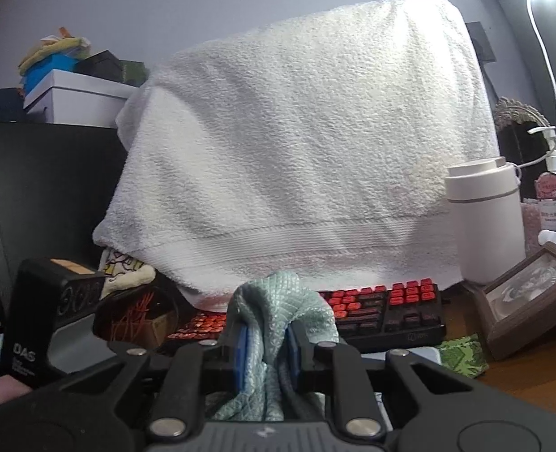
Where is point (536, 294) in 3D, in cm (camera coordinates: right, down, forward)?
(23.1, 5.5, 22.7)

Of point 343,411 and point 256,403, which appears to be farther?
point 256,403

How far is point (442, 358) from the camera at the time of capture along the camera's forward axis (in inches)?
10.14

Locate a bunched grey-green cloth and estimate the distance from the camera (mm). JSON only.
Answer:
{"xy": [269, 320], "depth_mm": 122}

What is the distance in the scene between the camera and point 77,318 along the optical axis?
0.600 ft

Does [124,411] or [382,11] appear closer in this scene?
[124,411]

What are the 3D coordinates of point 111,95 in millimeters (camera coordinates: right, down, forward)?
(-350, -286, 611)

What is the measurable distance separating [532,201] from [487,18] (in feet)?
1.258

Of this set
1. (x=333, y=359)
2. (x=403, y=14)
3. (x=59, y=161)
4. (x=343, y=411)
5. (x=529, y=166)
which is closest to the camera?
(x=343, y=411)

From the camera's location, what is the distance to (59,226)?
462mm

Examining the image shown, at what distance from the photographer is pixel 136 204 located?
0.449 meters

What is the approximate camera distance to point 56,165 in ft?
1.528

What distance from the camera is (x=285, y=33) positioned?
0.435 meters

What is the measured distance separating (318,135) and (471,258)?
25.4 centimetres

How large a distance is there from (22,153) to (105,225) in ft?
0.619

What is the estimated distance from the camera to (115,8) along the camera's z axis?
746mm

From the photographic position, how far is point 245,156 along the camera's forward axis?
0.476m

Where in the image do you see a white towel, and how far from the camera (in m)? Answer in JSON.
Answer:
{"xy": [305, 158], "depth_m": 0.452}

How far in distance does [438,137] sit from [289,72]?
222mm
